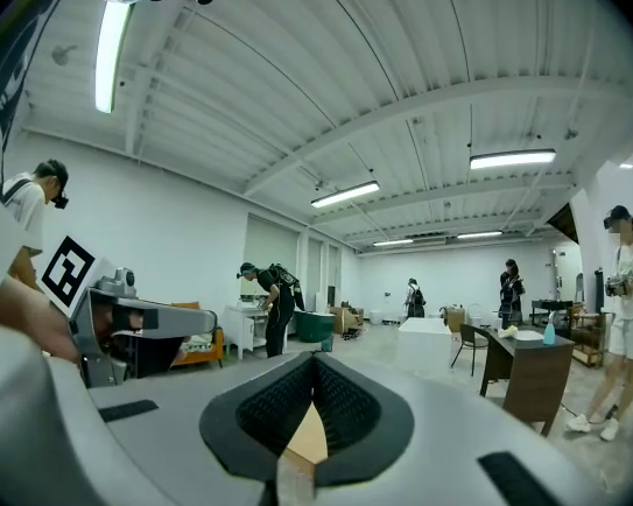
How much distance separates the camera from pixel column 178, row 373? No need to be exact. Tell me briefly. Its depth is about 145 cm.
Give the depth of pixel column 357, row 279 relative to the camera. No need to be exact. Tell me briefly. Its depth is about 573 cm.
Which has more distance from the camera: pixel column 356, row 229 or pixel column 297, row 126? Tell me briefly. Pixel column 356, row 229 lies farther out.
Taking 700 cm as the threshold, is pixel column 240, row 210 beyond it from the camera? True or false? false
